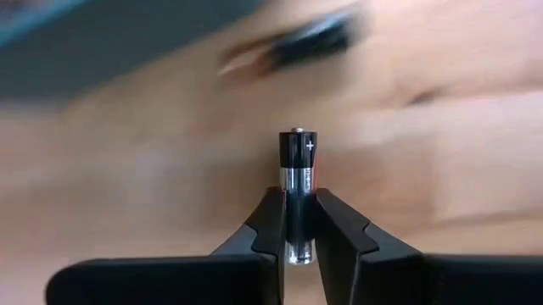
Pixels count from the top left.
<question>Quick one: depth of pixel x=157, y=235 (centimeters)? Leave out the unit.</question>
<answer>12.4</answer>
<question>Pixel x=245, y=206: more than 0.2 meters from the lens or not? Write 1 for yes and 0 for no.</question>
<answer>0</answer>
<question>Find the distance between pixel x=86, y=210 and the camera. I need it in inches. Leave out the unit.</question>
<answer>5.0</answer>
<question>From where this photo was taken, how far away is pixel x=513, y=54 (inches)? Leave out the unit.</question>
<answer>3.9</answer>
